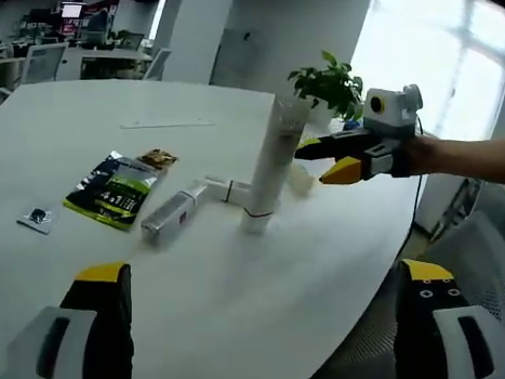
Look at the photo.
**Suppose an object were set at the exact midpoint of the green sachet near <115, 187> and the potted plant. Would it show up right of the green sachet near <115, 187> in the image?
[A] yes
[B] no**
A

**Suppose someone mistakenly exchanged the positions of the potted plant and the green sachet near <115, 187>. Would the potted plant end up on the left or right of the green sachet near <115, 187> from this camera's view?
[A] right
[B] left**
B

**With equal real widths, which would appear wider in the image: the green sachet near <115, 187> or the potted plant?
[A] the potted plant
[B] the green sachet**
B

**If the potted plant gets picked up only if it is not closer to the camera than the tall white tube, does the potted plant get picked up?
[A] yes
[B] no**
A

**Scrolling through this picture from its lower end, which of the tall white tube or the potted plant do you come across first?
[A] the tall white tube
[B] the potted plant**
A

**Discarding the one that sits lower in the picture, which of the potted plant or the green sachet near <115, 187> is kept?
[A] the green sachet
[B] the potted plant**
B

